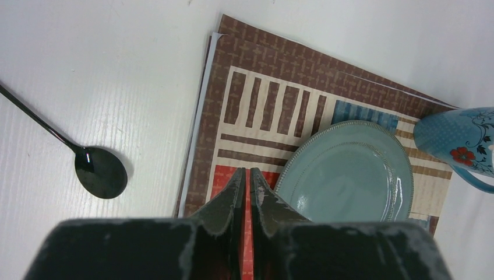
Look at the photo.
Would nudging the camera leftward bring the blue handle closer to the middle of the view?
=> No.
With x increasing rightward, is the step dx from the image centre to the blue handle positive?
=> Yes.
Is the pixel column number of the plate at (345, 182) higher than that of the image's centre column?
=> Yes.
